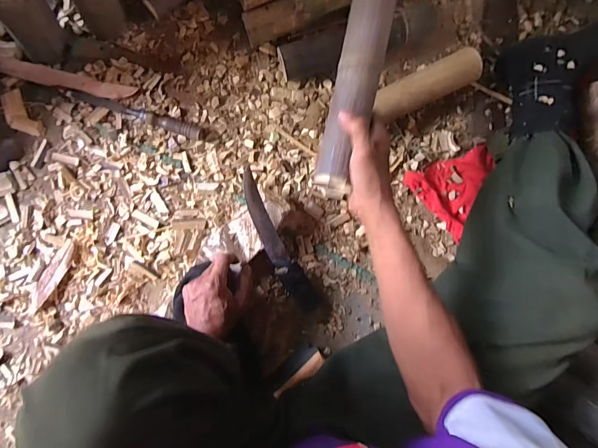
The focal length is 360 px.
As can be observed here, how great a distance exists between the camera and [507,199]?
0.55 metres

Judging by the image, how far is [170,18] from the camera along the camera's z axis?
61.3 centimetres

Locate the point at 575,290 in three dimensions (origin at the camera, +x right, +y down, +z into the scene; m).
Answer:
(0.335, 0.081, 0.454)

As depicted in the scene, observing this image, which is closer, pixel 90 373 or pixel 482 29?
pixel 90 373

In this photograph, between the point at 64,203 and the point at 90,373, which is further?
the point at 64,203

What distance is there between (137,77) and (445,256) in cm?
64.6

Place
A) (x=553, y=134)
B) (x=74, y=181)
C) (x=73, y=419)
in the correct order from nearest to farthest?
1. (x=73, y=419)
2. (x=553, y=134)
3. (x=74, y=181)

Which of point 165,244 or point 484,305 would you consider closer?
point 484,305

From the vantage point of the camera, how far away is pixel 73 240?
61.4cm

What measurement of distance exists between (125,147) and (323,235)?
1.278ft

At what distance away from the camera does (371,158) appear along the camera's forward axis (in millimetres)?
429

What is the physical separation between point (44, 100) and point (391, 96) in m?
0.59

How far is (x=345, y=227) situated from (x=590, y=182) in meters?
0.36

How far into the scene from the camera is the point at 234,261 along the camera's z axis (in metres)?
0.55

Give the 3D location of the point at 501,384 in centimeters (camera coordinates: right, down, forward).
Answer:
(24.6, 19.6, 45.0)

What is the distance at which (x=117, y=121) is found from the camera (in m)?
0.61

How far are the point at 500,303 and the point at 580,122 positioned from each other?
1.238 ft

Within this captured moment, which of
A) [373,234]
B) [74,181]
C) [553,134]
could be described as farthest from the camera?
[74,181]

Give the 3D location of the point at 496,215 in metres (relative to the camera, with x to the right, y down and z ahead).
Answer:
(0.292, -0.013, 0.548)

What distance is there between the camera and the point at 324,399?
0.52 metres

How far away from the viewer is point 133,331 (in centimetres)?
25.2

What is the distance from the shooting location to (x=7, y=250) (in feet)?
2.00

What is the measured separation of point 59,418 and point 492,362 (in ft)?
1.51
